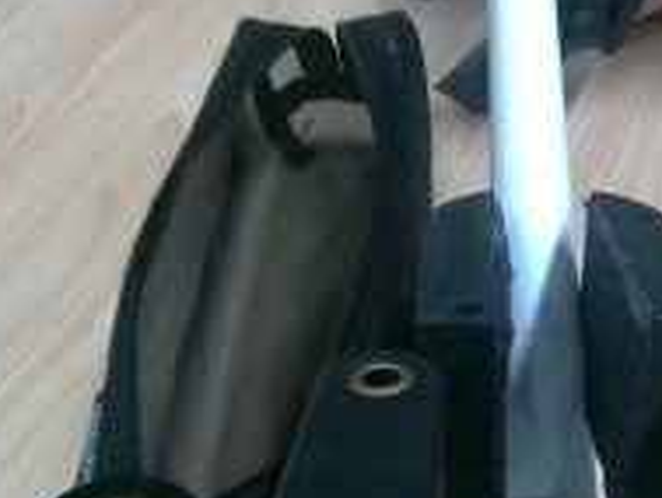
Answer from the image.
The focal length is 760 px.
Am I right that the white pen-like stick at (527, 131) is closer to the camera than the case at (253, 271), or not?
a: Yes
b: No
a
does the spot at (390, 482) exceed 3 centimeters in distance from the camera
a: Yes
b: No
a
Check the photo: how much farther is the spot at (85, 268) than the spot at (397, 142)?
a: 8.2 centimeters
b: 4.4 centimeters
a
Measure the white pen-like stick at (527, 131) to the case at (253, 271), straight line.
a: 10.0 centimeters
b: 6.1 centimeters
c: 26.7 centimeters
d: 16.4 centimeters
d
